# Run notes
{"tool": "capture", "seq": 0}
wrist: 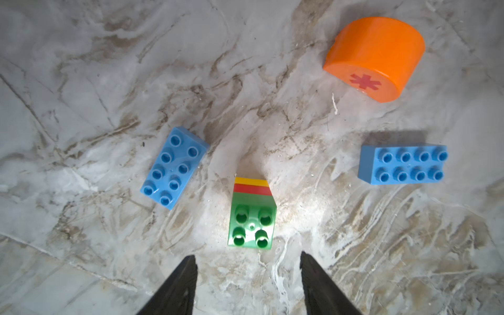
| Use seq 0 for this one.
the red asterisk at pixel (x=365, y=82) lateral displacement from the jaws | Right 9 cm |
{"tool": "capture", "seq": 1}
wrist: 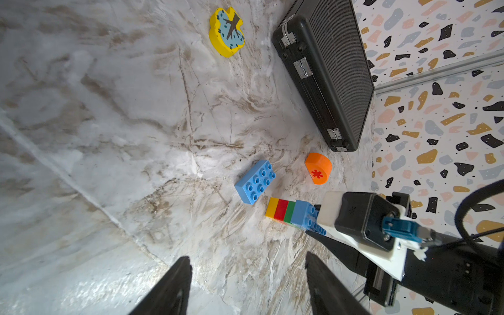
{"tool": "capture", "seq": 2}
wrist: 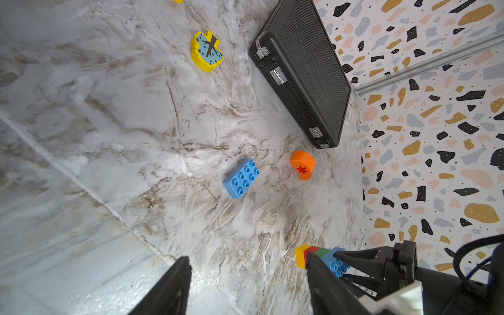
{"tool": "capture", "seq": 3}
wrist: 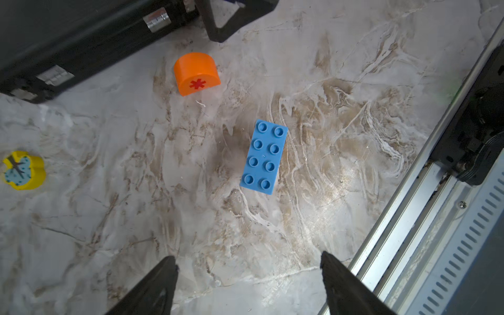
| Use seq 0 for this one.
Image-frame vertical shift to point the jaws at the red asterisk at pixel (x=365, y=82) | Up |
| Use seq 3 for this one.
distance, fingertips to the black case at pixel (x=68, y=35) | 33 cm |
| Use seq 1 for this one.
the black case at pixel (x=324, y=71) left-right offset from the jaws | Right 13 cm |
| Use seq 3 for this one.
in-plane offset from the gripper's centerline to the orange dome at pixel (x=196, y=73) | Left 7 cm and up 8 cm |
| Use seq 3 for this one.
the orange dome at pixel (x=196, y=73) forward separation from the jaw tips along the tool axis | 20 cm |
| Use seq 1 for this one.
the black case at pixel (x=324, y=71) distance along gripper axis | 28 cm |
